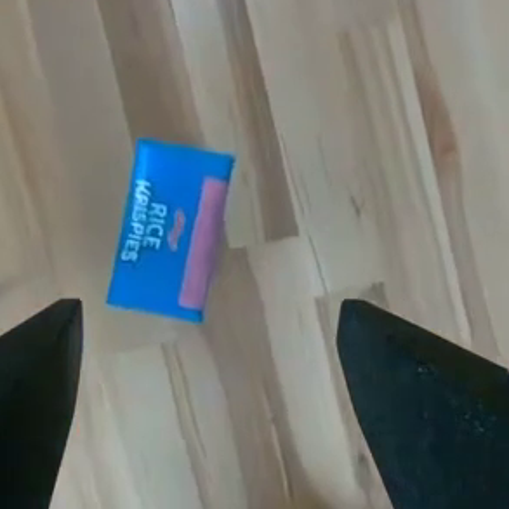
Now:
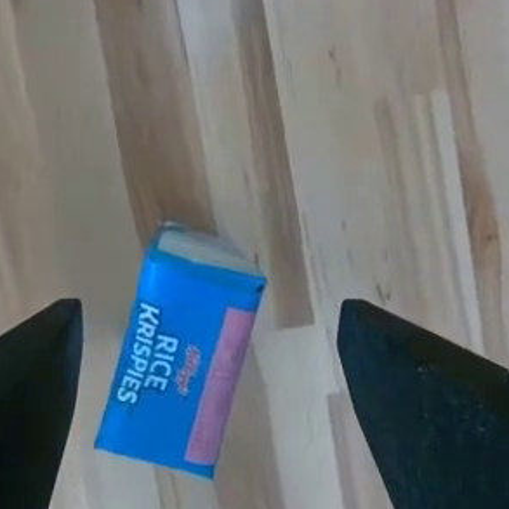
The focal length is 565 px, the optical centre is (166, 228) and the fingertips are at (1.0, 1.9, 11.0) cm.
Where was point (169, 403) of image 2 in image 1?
[163, 259]
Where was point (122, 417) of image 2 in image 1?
[126, 274]
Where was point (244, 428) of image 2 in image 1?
[241, 325]
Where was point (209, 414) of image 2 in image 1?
[196, 265]
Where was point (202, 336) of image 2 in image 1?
[186, 201]
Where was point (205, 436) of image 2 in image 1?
[194, 285]
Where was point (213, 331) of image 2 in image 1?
[195, 197]
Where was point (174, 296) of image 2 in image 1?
[162, 172]
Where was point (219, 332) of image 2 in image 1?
[200, 197]
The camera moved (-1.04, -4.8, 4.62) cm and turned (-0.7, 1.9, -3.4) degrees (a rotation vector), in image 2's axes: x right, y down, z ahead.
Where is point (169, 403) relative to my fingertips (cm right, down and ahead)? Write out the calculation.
In image 1: (163, 259)
Lens distortion: small
Without the rotation = (163, 259) rotated by (0.7, -1.9, 3.4) degrees = (143, 251)
Shift in y = 251 - 403 = -152 px
Pixels from centre = 251 - 228 = 23 px
Depth = (focal length · move down - pixels from centre · move ahead) / shift = (565 · (-4.8) - 23 · 4.62) / (-152) = (-2712 - 106.26) / (-152) = -2818.26 / (-152) = 18.5 cm
Right of the camera = (x - centre x) · depth / focal length = (169 - 166) · 18.5 / 565 = 0.1 cm
Down from the camera = (y - centre y) · depth / focal length = (403 - 228) · 18.5 / 565 = 5.7 cm
From the fingertips = (right, down, depth) - fingertips = (0.1, 5.7, 18.5) - (1.0, 1.9, 11.0) = (-0.9, 3.8, 7.5) cm
Is that point where the fingertips would close? no
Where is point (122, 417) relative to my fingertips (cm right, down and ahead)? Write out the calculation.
In image 1: (126, 274)
Lens distortion: small
Without the rotation = (126, 274) rotated by (0.7, -1.9, 3.4) degrees = (105, 264)
Shift in y = 264 - 417 = -153 px
Pixels from centre = 264 - 228 = 36 px
Depth = (focal length · move down - pixels from centre · move ahead) / shift = (565 · (-4.8) - 36 · 4.62) / (-153) = (-2712 - 166.32) / (-153) = -2878.32 / (-153) = 18.8 cm
Right of the camera = (x - centre x) · depth / focal length = (122 - 166) · 18.8 / 565 = -1.5 cm
Down from the camera = (y - centre y) · depth / focal length = (417 - 228) · 18.8 / 565 = 6.3 cm
From the fingertips = (right, down, depth) - fingertips = (-1.5, 6.3, 18.8) - (1.0, 1.9, 11.0) = (-2.5, 4.4, 7.8) cm
Is that point where the fingertips would close? no
